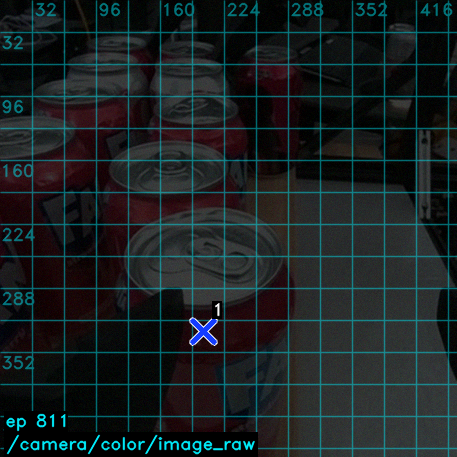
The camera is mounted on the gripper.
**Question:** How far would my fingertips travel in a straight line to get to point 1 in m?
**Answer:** 0.036 m

